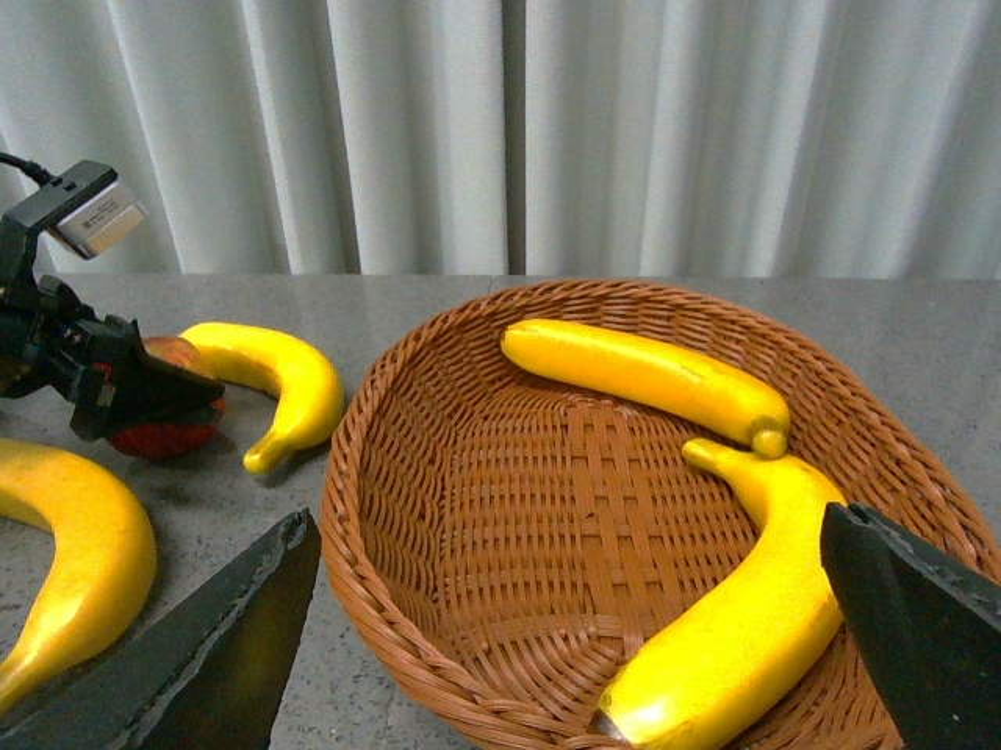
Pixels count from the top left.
[request] the yellow banana at pixel (673,378), width
Tell me briefly.
[reply] I'd estimate 4 centimetres.
[request] I want to know how far the yellow banana at pixel (673,378) is from the wicker basket at pixel (520,524). Tell me briefly.
[reply] I'd say 13 centimetres.
[request] how long is the yellow banana at pixel (673,378) actually, not in the image
Tell me briefly.
[reply] I'd guess 18 centimetres.
